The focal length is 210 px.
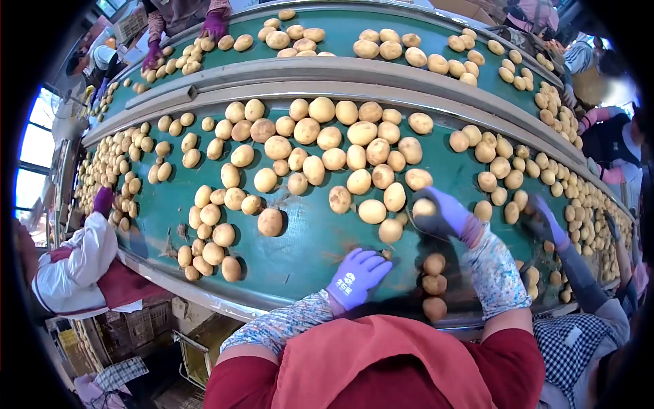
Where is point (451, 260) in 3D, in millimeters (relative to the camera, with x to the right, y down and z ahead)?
(279, 115, 448)

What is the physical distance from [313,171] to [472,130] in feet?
1.336

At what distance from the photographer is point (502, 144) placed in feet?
1.348

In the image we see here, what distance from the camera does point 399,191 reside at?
1.324ft

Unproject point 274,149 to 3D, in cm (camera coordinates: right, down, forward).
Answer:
(-13.9, -14.2, 43.8)

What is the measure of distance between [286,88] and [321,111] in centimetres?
11.1

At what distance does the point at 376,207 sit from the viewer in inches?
16.49

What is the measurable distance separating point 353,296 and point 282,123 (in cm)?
40.7

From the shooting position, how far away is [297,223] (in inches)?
18.44

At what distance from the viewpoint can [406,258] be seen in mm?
440

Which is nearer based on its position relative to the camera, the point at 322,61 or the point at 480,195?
the point at 322,61

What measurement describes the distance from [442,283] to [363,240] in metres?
0.204

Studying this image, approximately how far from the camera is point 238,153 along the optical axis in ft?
1.407

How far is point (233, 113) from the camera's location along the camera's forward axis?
1.485 ft

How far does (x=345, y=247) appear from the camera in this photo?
456 mm

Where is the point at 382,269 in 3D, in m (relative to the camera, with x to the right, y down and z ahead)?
(0.083, 0.103, 0.370)

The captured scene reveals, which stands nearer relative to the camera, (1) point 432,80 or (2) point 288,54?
(1) point 432,80

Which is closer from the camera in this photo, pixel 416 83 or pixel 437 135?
pixel 416 83

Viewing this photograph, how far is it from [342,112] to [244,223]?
352 millimetres

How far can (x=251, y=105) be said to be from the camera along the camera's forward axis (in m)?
0.443

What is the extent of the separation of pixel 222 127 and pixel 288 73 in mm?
217
